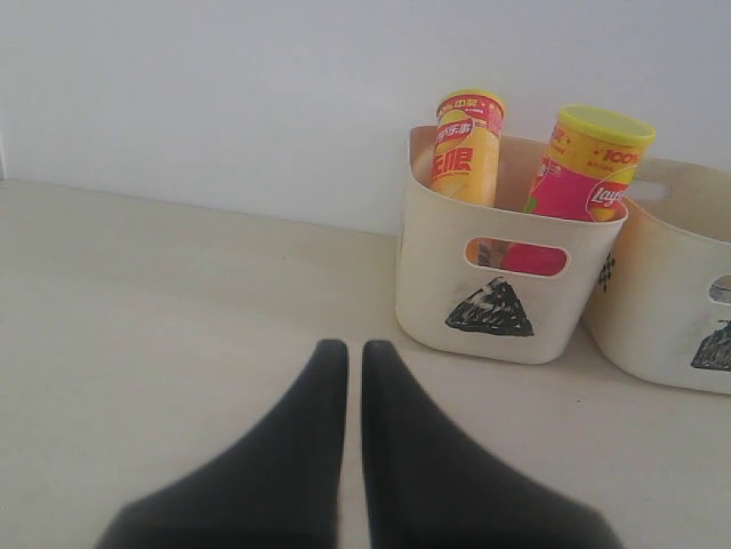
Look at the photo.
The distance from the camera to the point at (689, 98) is 599 mm.
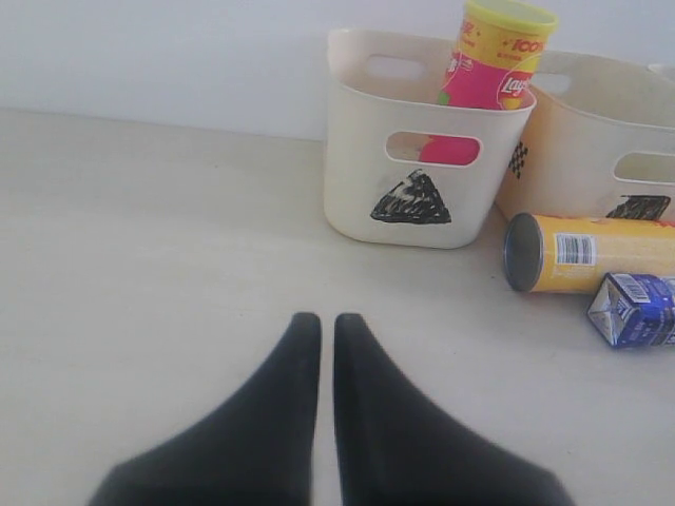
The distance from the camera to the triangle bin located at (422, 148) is 448 mm.
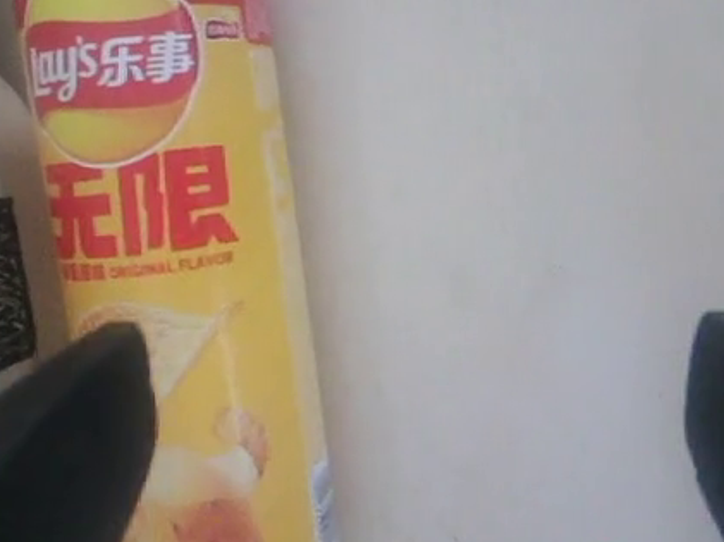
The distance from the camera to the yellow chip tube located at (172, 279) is 217 mm.
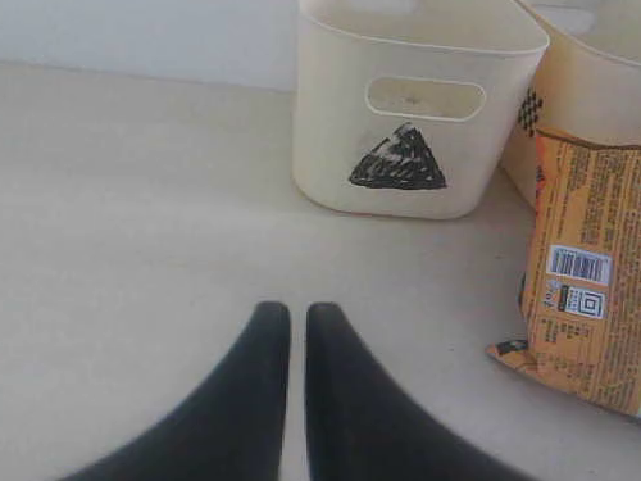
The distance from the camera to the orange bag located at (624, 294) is 314 mm.
